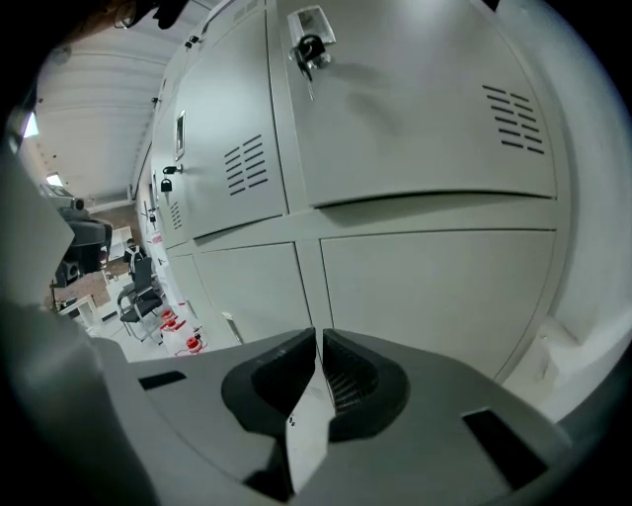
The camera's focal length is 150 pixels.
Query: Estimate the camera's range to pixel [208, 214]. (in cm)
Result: ~22.8 cm.
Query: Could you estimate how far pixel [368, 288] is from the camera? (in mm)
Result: ~157 mm.
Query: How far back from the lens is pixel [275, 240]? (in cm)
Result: ~18.6 cm.
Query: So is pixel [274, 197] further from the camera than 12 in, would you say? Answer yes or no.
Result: No.
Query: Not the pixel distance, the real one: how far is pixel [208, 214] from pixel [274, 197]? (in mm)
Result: ~154 mm.
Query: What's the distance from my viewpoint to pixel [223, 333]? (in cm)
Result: ~36.3 cm.
